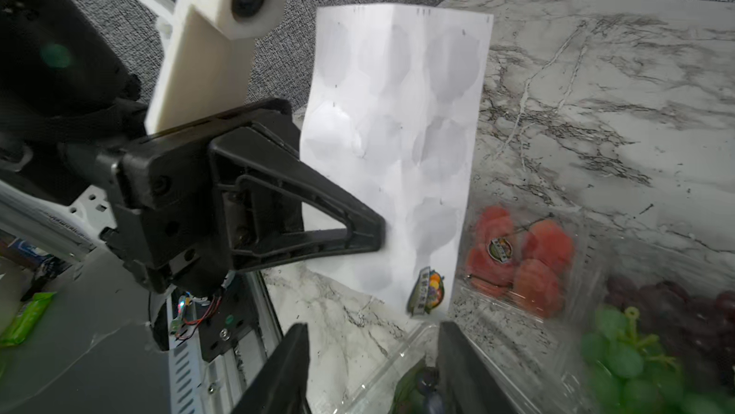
How far forward until the jaws are level with the red fruit box at x=519, y=256? Report lengths in millimetres. Tell me briefly.
I'd say 167mm.

Is the target, the red fruit box at x=519, y=256, left or right of where the fingers are? Tell me briefly.
That's right.

